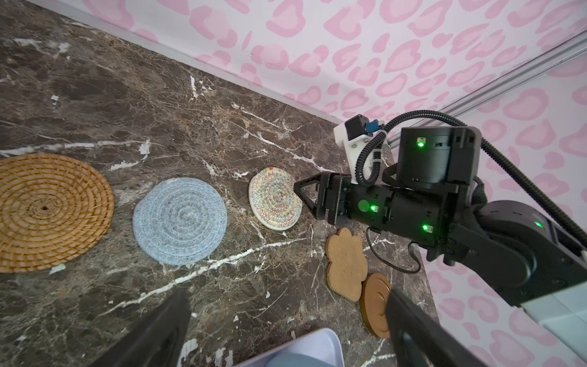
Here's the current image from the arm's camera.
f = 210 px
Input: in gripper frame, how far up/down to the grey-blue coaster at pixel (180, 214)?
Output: down 6.3 cm
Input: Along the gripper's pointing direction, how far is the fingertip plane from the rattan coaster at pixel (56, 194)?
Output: 11.9 cm
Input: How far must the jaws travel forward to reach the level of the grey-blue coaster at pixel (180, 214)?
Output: 15.7 cm
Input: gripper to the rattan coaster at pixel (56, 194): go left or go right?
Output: left
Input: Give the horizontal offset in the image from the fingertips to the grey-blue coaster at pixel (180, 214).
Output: left 13.1 cm
